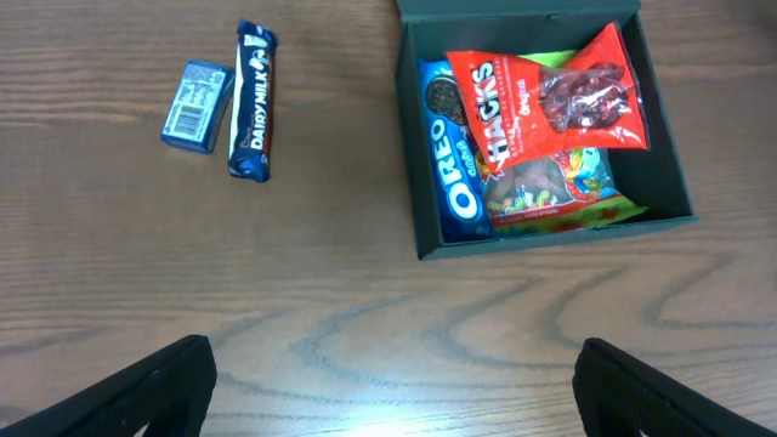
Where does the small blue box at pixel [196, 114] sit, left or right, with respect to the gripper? left
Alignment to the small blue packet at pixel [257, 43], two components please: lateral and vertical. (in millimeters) 120 to the left, 60 up
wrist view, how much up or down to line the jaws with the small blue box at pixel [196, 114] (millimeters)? 5 up
